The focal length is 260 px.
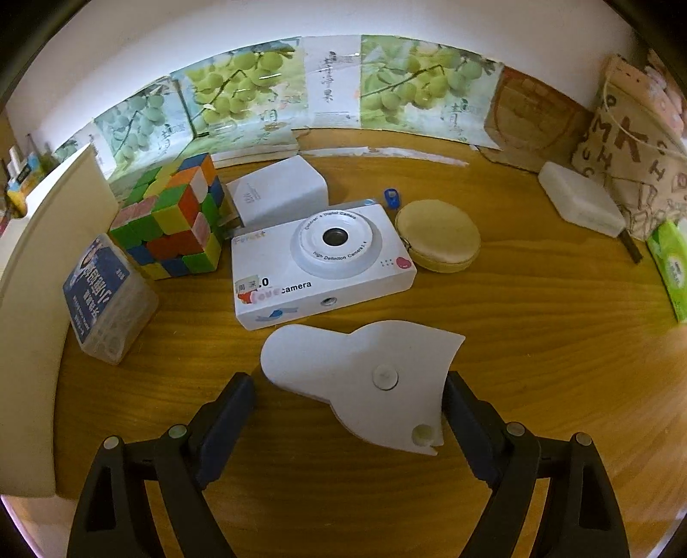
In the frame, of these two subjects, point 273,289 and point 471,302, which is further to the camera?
point 471,302

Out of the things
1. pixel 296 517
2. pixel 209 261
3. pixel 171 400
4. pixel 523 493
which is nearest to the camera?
pixel 523 493

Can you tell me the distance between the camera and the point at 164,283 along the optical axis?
14.4cm

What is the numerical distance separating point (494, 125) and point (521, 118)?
43 millimetres

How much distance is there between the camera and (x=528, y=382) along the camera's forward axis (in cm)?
11.5

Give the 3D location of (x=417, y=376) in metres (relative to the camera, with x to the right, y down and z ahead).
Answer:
(0.028, 0.030, 0.102)

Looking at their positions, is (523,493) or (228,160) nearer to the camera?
(523,493)

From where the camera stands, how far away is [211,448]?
2.61 inches

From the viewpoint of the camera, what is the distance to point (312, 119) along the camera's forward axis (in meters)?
0.241

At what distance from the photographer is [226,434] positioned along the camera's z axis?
0.077m

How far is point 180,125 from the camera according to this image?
0.740ft

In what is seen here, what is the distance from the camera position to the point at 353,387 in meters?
0.102

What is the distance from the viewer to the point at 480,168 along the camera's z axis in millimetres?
205

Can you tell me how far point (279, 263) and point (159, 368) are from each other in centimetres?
9.1

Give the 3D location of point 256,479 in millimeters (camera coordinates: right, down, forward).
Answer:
(-41, 79, 95)

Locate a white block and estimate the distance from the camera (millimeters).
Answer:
[279,189], 144 millimeters

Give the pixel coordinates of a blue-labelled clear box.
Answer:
(107,296)

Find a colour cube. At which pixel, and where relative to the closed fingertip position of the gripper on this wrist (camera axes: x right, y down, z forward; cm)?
[172,219], offset (-8.8, -7.8, -2.4)

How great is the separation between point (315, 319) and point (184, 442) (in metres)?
0.086

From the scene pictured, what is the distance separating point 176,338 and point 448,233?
16.7 centimetres

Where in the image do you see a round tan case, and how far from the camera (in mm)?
(438,236), 141 mm
